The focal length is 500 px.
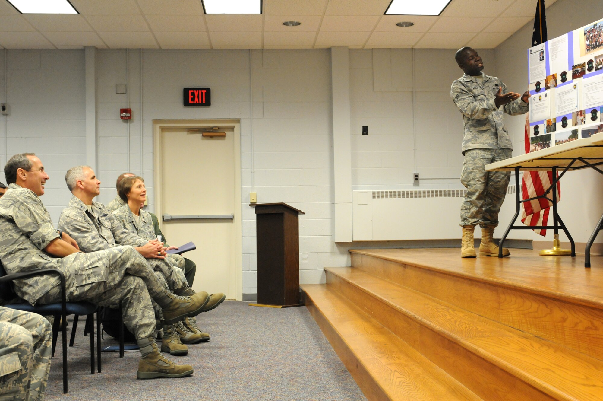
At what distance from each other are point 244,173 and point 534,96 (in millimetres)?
3615

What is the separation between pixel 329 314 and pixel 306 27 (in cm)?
322

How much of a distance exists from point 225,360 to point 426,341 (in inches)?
52.1

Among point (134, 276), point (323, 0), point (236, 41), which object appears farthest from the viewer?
point (236, 41)

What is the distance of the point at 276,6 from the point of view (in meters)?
4.89

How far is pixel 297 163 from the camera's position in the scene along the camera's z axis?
20.0 ft

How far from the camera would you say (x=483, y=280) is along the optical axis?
227 cm

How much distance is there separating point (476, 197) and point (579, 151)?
95 centimetres

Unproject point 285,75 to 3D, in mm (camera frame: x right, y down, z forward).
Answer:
(-190, -1529, 6113)

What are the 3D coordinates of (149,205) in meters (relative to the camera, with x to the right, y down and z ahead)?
(-1.79, 0.06, 5.87)

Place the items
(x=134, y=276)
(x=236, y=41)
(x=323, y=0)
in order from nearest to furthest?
1. (x=134, y=276)
2. (x=323, y=0)
3. (x=236, y=41)

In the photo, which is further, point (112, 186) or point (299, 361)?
point (112, 186)

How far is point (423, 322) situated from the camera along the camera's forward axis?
2.28 m

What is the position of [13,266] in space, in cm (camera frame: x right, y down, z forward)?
(-139, 32, 240)

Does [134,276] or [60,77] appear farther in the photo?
[60,77]

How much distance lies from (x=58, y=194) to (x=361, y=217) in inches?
141

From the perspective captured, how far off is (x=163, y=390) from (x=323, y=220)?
3805 mm

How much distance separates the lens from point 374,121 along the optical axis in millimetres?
6168

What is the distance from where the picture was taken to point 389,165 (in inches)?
242

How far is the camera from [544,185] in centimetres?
412

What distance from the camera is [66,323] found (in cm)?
255

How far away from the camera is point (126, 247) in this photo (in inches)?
104

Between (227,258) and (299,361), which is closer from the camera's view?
(299,361)
